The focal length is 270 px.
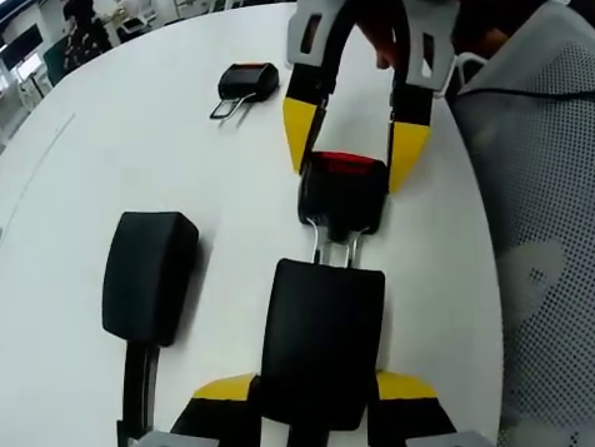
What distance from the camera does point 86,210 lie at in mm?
189

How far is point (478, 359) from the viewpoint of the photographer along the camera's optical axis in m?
0.112

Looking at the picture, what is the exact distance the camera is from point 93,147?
0.240 meters

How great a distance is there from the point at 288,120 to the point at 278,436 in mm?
176

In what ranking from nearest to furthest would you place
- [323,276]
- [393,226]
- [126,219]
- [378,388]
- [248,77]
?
[378,388], [323,276], [126,219], [393,226], [248,77]

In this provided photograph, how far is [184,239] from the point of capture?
13.9 cm

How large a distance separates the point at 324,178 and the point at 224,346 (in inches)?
4.27

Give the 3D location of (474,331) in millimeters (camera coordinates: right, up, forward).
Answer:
(104, -62, 121)

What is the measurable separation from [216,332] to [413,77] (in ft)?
0.591

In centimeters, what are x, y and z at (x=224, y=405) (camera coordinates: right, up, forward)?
(-2.5, -6.0, 7.1)

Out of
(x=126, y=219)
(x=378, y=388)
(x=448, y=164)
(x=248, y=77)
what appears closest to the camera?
(x=378, y=388)

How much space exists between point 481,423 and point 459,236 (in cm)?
12.3

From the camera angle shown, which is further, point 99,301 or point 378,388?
point 99,301

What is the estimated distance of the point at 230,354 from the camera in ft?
0.417

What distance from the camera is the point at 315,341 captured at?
0.097 m

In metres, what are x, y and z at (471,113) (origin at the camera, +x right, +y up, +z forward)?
(0.165, 0.109, 0.199)

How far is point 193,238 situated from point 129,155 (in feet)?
0.478

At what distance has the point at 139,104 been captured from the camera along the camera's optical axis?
0.881 ft

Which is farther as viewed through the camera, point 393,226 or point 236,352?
point 393,226

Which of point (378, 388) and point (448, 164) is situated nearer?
point (378, 388)

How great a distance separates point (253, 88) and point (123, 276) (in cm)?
18.5

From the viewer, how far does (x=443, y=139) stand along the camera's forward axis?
0.198 m

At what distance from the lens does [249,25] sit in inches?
15.14
